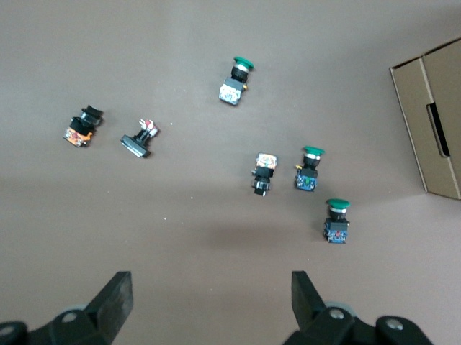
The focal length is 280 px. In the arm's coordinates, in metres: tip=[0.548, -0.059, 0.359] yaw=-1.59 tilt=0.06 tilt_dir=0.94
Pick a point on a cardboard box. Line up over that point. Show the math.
Cardboard box: at (426, 80)
Spot straight below the gripper: (234, 189)
Error right in the picture ≈ 0.296 m
Error up in the picture ≈ 0.177 m
Picture right, in the arm's axes = (cos(yaw), sin(yaw)) = (cos(-1.59), sin(-1.59)) = (-0.019, -1.000)
Picture up, in the arm's axes = (-sin(yaw), cos(yaw)) = (1.000, -0.019)
Move = error right × picture right + error up × picture up = 0.296 × (-0.019, -1.000) + 0.177 × (1.000, -0.019) = (0.171, -0.299) m
Goal = tip + move = (0.548, -0.059) + (0.171, -0.299) = (0.719, -0.358) m
Length of the move = √(0.171² + (-0.299)²) = 0.344 m
Already lined up (within 0.02 m)? 0.344 ≥ 0.02, so no
